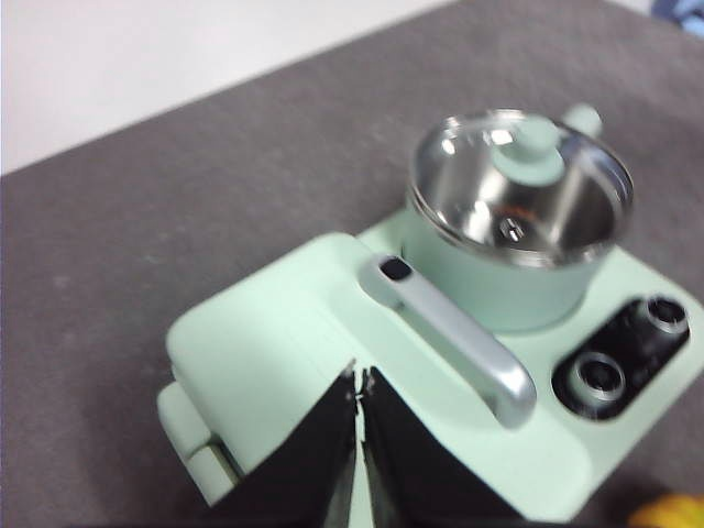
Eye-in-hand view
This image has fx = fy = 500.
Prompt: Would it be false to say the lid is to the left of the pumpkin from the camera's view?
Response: no

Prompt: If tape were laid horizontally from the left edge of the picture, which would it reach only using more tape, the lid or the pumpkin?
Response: the pumpkin

